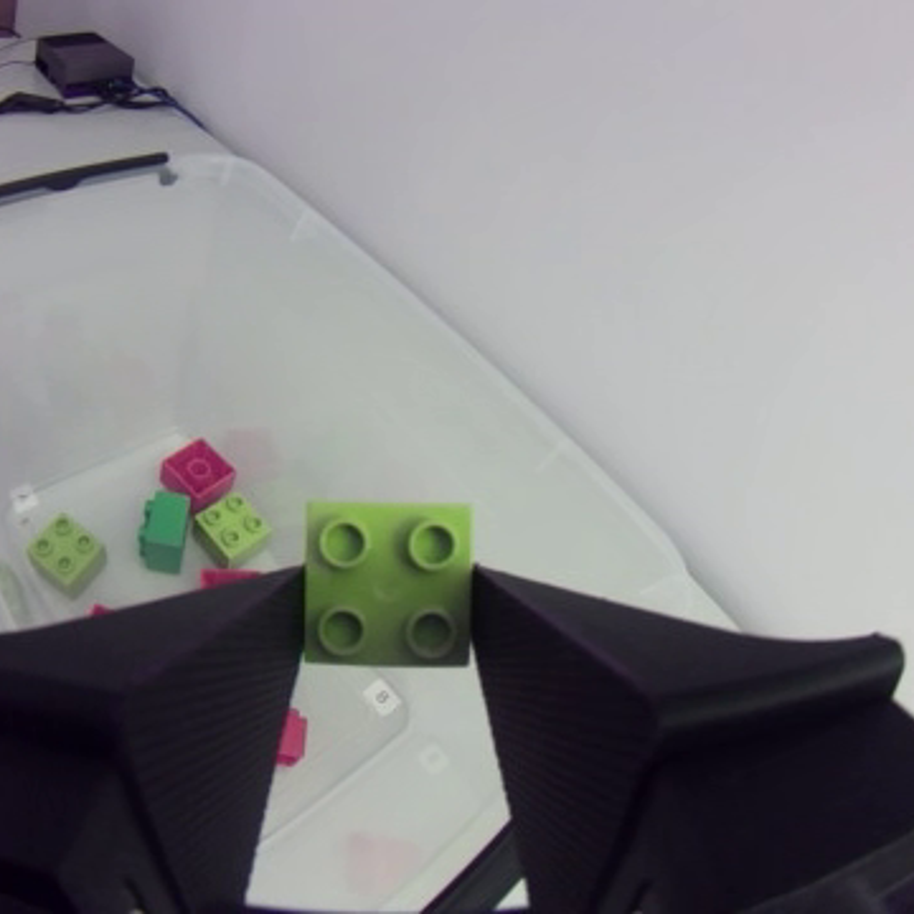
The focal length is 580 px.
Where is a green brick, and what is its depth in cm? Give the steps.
Location: (387, 582)
Endpoints: (387, 666), (390, 504)
Size in the image = √((390 − 387)² + (666 − 504)²) = 162 px
Physical size ≈ 2.9 cm
Depth = focal length × physical size / size in the image = 580 × 2.9 / 162 = 10.4 cm
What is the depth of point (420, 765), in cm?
26.5
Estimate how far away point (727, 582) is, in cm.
41.4
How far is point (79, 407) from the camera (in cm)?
28.0
